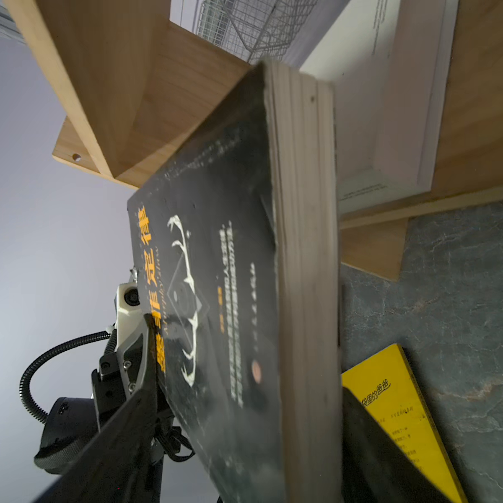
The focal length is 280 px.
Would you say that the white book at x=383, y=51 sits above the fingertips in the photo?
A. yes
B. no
A. yes
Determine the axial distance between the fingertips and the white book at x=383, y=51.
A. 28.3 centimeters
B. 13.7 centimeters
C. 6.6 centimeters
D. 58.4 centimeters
B. 13.7 centimeters
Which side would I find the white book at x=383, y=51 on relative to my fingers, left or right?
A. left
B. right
B. right
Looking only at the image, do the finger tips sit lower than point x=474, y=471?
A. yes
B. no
B. no
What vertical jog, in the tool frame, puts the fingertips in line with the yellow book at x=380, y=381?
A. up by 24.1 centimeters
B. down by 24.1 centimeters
B. down by 24.1 centimeters
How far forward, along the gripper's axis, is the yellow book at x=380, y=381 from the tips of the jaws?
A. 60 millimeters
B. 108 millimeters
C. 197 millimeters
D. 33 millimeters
C. 197 millimeters
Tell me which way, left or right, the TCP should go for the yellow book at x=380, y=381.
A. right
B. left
A. right
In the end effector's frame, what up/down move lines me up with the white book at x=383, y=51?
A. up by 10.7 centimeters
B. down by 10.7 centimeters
A. up by 10.7 centimeters
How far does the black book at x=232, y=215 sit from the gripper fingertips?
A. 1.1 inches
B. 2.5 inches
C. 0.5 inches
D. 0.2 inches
B. 2.5 inches
